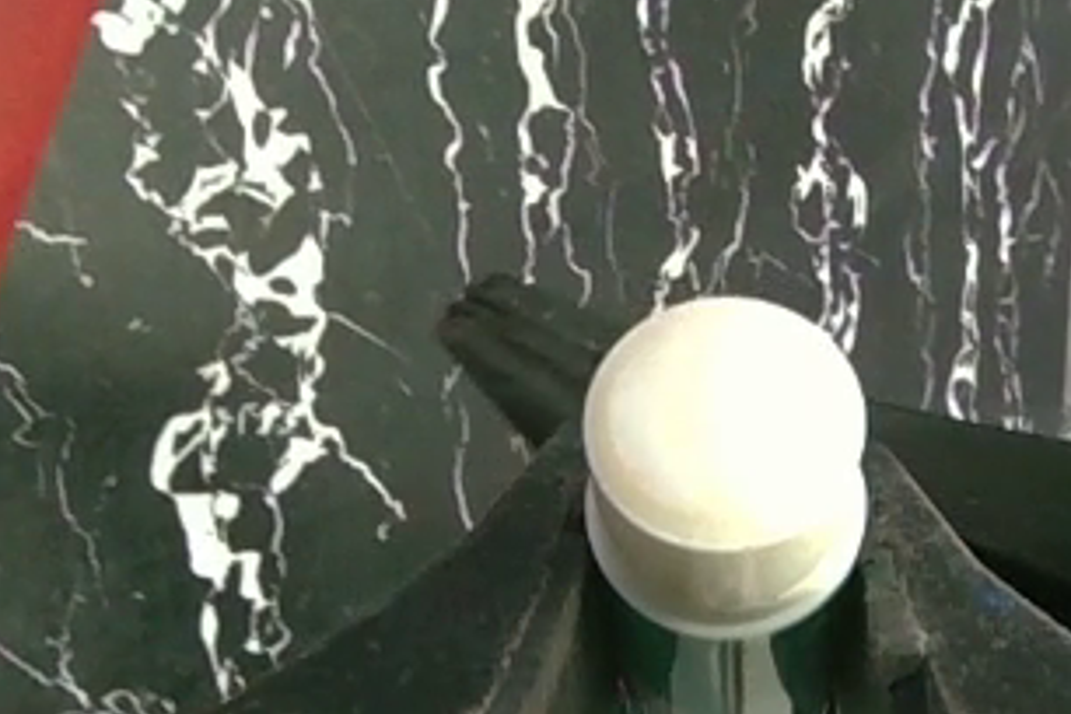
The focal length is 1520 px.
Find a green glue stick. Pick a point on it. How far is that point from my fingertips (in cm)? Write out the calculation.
Where the fingertips would meet: at (725, 447), depth ≈ 14.9 cm
Green glue stick: at (719, 411), depth ≈ 9.3 cm
Ahead = object depth − fingertip depth = 9.3 − 14.9 = -5.6 cm
Right of the fingertips ≈ 0.1 cm
Down from the fingertips ≈ -0.9 cm
Straight-line distance = √(ahead² + right² + down²) = √((-5.6)² + 0.1² + (-0.9)²) = 5.7 cm
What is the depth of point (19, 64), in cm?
32.5
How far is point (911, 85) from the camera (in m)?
0.640
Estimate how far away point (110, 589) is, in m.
0.374
